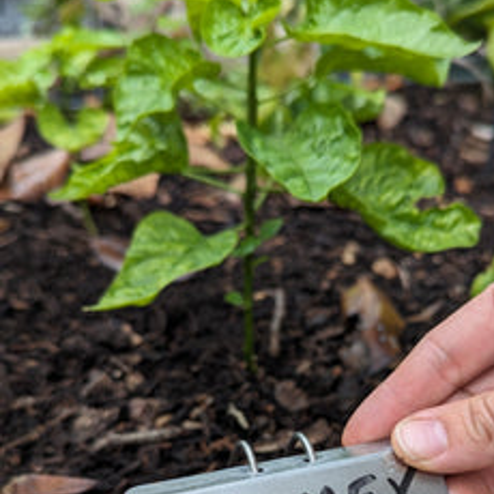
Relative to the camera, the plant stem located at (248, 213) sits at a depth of 53 cm.
